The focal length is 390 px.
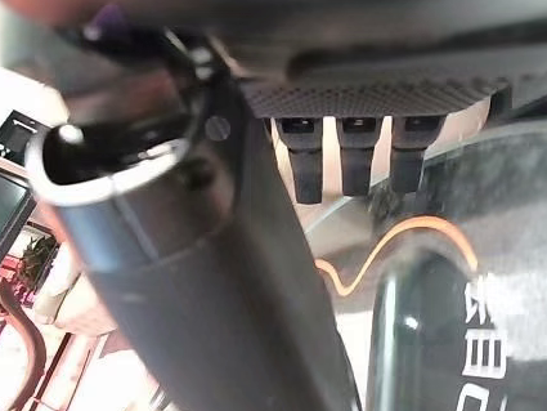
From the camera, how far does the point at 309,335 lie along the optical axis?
0.077 metres

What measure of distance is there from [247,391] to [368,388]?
7.77 inches

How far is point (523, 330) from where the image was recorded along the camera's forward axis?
0.169 meters

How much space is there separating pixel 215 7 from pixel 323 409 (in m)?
0.081

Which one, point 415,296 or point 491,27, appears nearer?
point 491,27

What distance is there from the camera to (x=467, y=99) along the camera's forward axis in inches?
2.93

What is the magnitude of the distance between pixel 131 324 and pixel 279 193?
0.106ft

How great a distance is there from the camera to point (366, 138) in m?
0.134

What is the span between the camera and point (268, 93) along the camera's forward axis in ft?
0.241

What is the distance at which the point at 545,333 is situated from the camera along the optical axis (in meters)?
0.161

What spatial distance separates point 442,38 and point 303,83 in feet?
0.070

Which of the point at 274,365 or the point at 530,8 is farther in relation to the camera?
the point at 274,365

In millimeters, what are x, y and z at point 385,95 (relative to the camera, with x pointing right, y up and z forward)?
(22, 21, 73)

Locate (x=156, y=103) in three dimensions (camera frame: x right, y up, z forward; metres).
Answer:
(-0.016, 0.014, 0.056)

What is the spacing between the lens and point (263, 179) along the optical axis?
0.066 m

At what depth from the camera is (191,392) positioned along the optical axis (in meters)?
0.073

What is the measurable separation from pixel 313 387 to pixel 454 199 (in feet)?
0.691

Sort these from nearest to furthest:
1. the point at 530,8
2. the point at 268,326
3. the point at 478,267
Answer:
the point at 530,8, the point at 268,326, the point at 478,267

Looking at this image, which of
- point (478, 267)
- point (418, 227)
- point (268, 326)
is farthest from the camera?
point (418, 227)

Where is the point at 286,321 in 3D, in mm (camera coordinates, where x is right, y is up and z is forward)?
(2, -21, 71)

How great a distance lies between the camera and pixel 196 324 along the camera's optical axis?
2.51 inches

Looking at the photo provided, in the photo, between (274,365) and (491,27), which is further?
(274,365)
